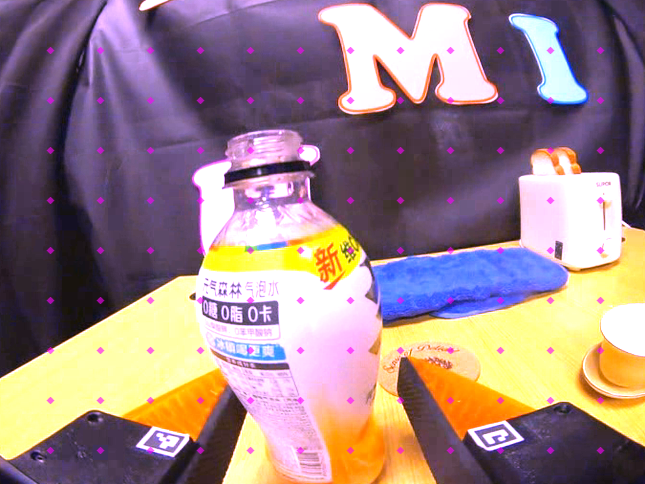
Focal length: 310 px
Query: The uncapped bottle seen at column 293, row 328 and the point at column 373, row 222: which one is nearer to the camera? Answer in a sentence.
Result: Comparing the uncapped bottle seen at column 293, row 328 and the point at column 373, row 222, the smaller distance from the camera belongs to the uncapped bottle seen at column 293, row 328.
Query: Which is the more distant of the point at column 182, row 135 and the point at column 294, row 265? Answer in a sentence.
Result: From the camera's viewpoint, the farther of the point at column 182, row 135 and the point at column 294, row 265 is the point at column 182, row 135.
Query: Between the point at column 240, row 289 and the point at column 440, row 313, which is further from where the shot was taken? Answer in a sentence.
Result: Comparing how far the point at column 440, row 313 and the point at column 240, row 289 are from the camera, the farther is the point at column 440, row 313.
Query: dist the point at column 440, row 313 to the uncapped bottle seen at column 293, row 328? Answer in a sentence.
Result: The actual distance between the point at column 440, row 313 and the uncapped bottle seen at column 293, row 328 is close to 287 mm.
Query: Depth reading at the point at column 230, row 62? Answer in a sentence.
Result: The camera is separated from the point at column 230, row 62 by 556 mm.
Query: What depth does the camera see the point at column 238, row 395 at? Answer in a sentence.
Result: Relative to the camera, the point at column 238, row 395 sits at a depth of 97 mm.
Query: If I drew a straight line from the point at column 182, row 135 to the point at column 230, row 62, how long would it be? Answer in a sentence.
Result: As the crow flies, the point at column 182, row 135 to the point at column 230, row 62 is 220 mm.
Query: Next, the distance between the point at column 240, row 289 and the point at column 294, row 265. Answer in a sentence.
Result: Measured in 3D, the distance from the point at column 240, row 289 to the point at column 294, row 265 is 17 mm.
